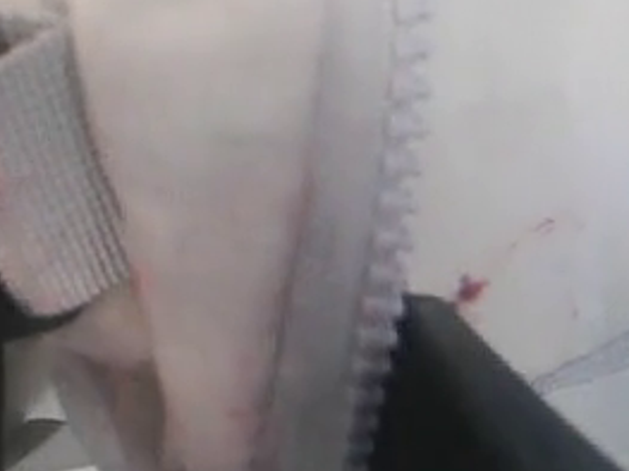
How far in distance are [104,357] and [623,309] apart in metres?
0.298

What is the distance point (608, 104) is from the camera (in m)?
0.352

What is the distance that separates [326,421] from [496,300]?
0.776 ft

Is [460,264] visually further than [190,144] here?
Yes

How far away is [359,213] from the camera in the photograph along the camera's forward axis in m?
0.098

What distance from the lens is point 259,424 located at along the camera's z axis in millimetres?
109

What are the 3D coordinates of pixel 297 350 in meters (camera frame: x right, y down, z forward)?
(-0.002, 0.010, 0.104)

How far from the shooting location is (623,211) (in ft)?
1.217

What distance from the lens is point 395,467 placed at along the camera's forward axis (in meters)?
0.119

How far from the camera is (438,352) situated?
0.107 m

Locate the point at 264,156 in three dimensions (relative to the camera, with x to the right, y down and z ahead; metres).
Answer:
(-0.004, -0.006, 0.095)

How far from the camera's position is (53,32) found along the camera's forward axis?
3.46 inches

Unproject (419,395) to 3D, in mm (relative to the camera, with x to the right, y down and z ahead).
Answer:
(9, 14, 109)

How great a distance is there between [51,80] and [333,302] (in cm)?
3.0

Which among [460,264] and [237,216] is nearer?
[237,216]

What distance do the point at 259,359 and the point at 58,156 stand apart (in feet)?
0.085

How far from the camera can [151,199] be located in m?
0.096

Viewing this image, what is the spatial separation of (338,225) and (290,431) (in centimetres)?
2.1

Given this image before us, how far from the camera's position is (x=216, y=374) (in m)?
0.104

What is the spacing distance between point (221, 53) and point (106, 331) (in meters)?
0.030
